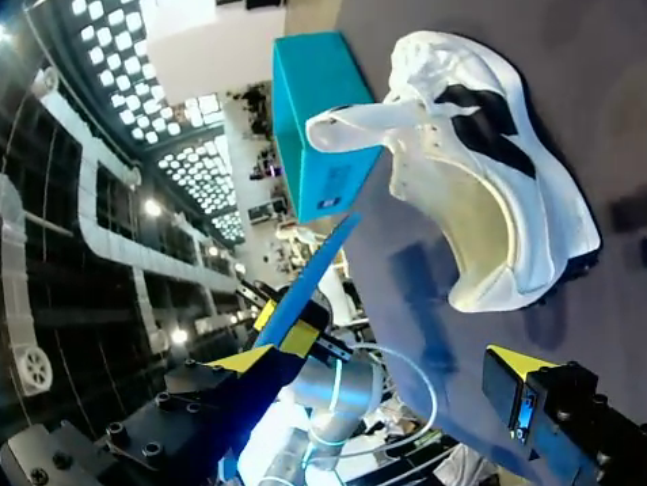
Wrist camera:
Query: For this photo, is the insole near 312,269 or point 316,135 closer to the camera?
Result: Should be the insole near 312,269.
